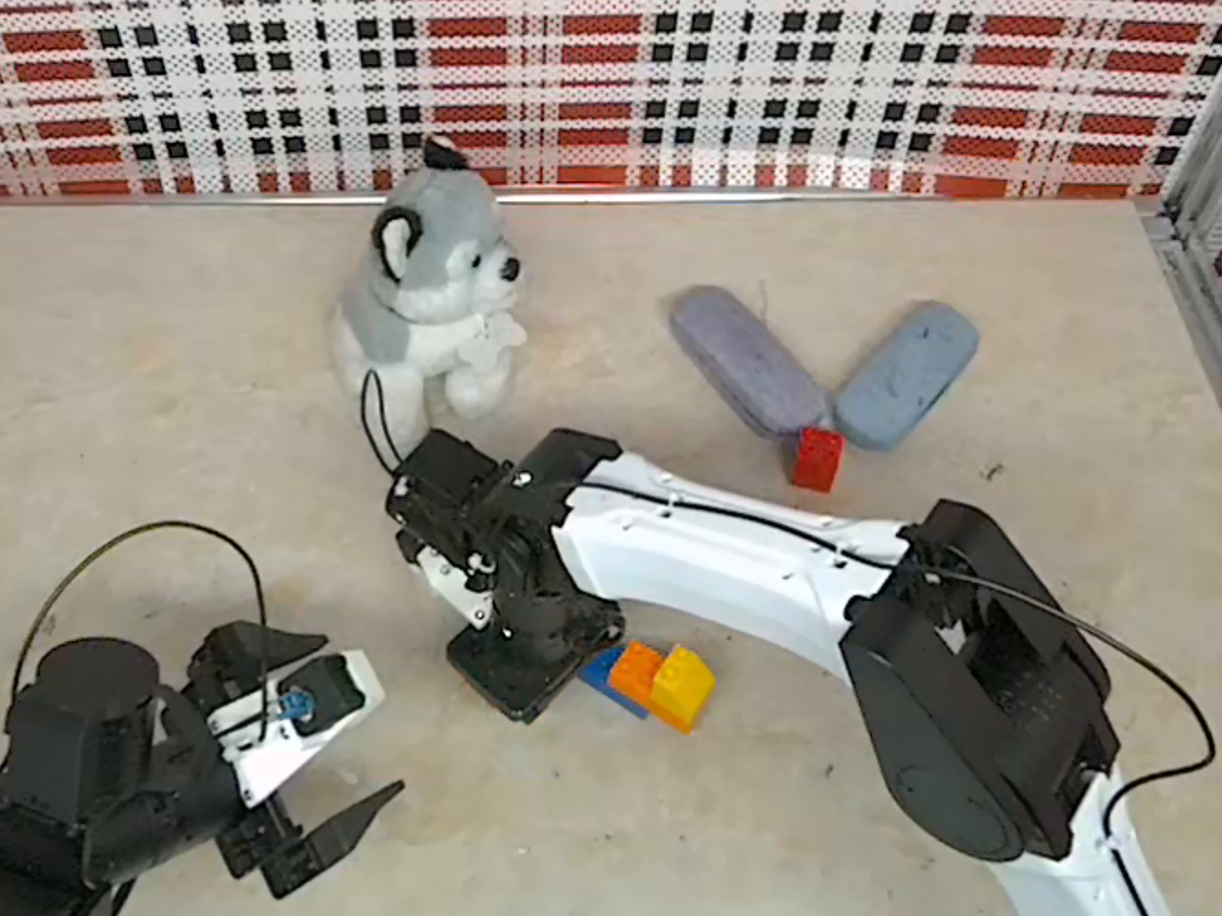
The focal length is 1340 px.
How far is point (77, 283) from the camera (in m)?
1.190
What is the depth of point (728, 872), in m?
0.867
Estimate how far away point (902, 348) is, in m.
1.089
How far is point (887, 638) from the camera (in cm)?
53.6
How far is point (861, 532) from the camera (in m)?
0.591
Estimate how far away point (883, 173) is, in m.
1.279
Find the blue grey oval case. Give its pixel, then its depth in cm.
(927, 347), 109.0 cm
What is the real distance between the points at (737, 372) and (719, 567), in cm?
46.9
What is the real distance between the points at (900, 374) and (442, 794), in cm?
48.7
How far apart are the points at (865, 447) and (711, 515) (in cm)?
46.6
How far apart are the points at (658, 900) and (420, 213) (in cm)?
47.6
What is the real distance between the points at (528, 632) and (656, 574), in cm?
17.2
